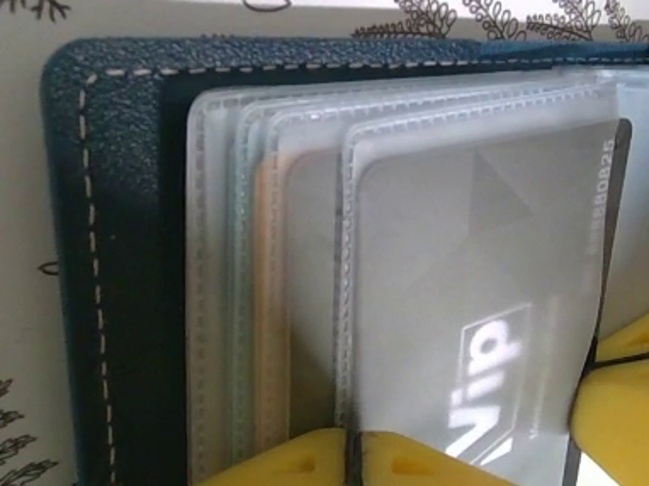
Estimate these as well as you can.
Let me know the depth of the tan-orange card @ column 276, row 308. (Unit: inches) -> 3.2
Given 2 inches, is the black credit card @ column 520, row 357 nearer the camera than that? -> No.
How far into the scene is the point at column 221, row 335, counting from the camera, in inches? -> 3.2
